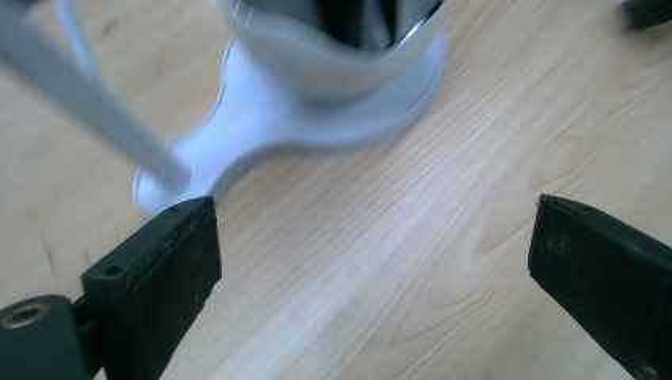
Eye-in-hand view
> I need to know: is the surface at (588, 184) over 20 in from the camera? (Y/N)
N
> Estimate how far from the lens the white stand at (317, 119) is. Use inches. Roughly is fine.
9 in
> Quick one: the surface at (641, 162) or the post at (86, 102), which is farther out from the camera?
the surface at (641, 162)
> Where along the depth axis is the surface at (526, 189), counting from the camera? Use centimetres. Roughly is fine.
20 cm
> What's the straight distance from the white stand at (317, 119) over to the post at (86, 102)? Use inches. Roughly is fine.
5 in
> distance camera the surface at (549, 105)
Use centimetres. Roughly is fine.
23 cm
